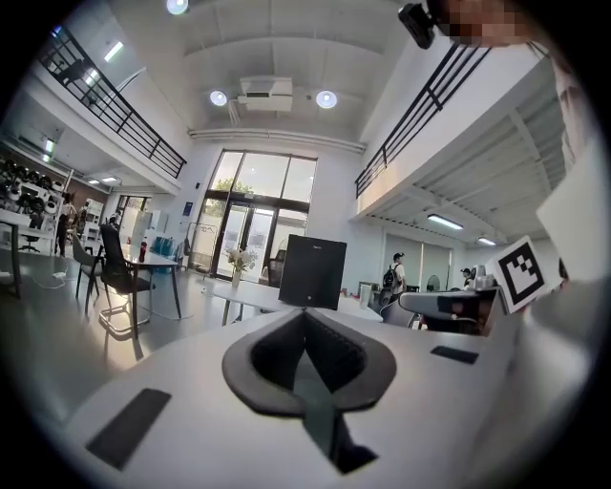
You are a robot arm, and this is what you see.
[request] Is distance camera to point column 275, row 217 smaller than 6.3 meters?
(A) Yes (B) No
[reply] (A)
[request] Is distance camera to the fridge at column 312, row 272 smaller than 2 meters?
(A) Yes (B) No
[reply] (A)
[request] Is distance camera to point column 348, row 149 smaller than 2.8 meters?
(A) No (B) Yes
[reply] (A)
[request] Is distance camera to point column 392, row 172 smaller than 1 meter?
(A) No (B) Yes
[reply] (A)
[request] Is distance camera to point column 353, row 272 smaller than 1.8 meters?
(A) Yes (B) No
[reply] (B)
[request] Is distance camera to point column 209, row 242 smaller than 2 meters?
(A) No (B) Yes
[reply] (A)
